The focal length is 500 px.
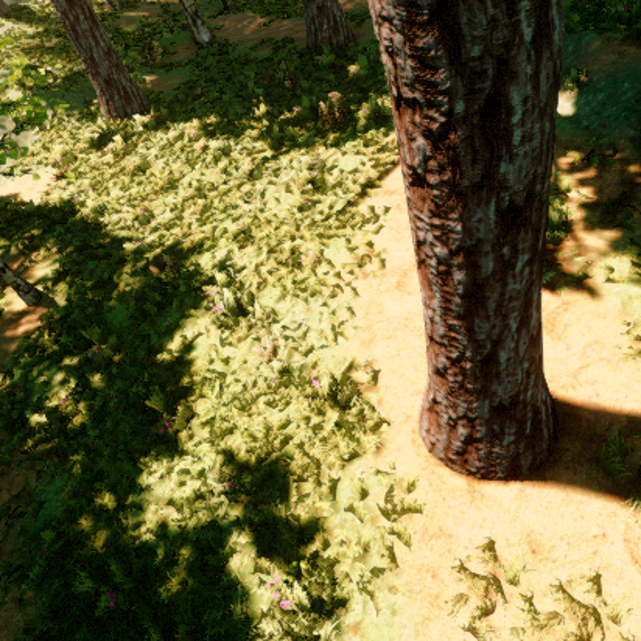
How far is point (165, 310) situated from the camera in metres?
8.44

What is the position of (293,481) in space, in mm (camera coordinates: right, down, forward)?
(-319, 1776, 5940)

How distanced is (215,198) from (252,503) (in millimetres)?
6541

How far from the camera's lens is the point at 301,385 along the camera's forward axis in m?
6.75

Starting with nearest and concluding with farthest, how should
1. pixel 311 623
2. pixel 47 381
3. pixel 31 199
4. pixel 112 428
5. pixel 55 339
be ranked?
pixel 311 623, pixel 112 428, pixel 47 381, pixel 55 339, pixel 31 199

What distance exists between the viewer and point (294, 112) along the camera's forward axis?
1159 cm

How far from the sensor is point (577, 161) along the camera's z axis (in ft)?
25.7

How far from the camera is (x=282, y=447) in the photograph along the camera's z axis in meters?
6.25

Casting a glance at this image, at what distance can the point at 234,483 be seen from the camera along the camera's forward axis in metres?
6.19

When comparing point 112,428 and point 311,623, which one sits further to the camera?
point 112,428

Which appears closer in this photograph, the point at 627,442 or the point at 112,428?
the point at 627,442

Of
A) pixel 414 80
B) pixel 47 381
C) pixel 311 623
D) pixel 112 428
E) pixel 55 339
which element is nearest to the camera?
pixel 414 80

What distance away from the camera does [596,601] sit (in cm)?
453

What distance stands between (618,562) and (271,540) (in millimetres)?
3243

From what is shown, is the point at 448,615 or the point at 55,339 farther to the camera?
the point at 55,339

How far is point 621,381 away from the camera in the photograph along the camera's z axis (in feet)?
18.2

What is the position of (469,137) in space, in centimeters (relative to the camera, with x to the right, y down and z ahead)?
(76, -95, 247)

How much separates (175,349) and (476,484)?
15.3 feet

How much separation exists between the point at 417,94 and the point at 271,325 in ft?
18.0

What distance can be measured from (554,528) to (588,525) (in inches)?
11.4

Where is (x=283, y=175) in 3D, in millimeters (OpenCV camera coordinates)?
(-774, -3082, 10089)

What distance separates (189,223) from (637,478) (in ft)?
27.1

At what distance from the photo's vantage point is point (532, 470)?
5.24m
